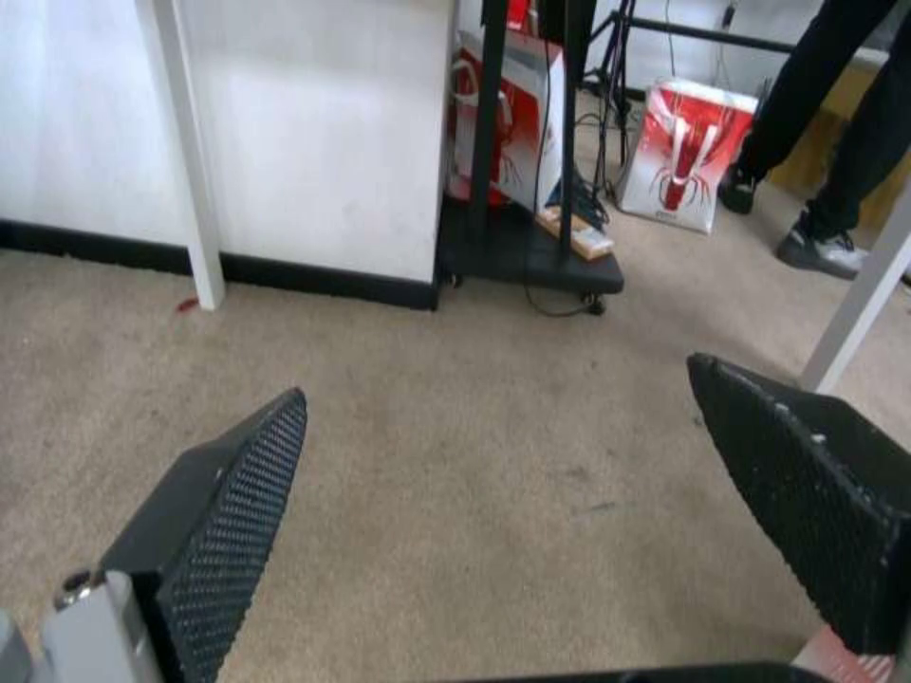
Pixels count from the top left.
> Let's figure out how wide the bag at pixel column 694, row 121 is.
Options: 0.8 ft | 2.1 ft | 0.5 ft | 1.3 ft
0.8 ft
